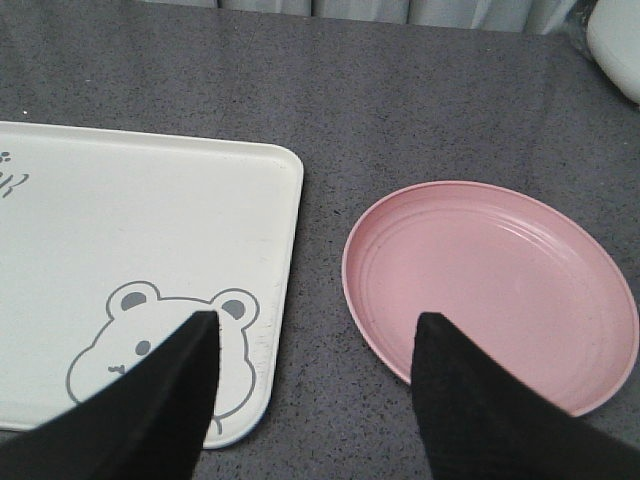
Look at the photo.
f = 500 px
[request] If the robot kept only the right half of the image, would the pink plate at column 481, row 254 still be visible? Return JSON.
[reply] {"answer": "yes"}
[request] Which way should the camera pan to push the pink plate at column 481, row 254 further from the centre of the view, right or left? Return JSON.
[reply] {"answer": "left"}
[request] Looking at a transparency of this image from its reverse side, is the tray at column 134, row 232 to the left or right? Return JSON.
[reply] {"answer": "right"}
